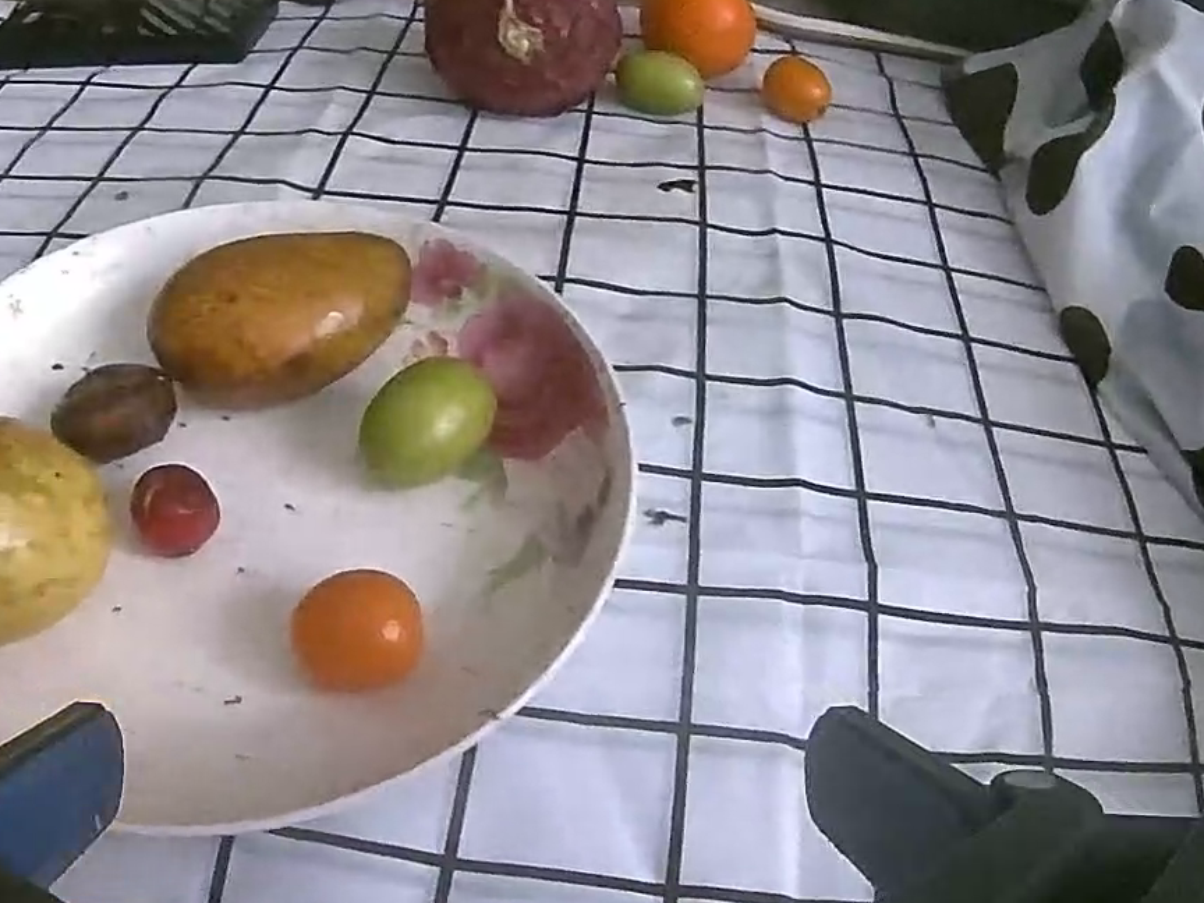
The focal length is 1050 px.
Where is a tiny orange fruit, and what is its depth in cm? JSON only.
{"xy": [797, 89], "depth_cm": 40.6}
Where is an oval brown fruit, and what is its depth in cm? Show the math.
Location: (278, 317)
Opposite edges: (149, 325), (401, 317)
Size in pixels = sqrt((401 - 149)^2 + (325 - 317)^2) = 252 px
Real size ≈ 6.9 cm
Distance = focal length * real size / size in pixels = 1050 * 6.9 / 252 = 28.8 cm
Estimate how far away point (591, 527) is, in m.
0.24
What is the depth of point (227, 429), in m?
0.28
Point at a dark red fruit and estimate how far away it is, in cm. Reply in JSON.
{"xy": [521, 21], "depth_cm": 36.6}
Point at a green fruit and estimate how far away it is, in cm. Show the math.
Location: (658, 82)
Opposite edges: (615, 78), (704, 90)
Size in pixels = sqrt((704 - 615)^2 + (90 - 78)^2) = 90 px
Real size ≈ 3.7 cm
Distance = focal length * real size / size in pixels = 1050 * 3.7 / 90 = 43.2 cm
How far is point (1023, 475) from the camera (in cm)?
28.0
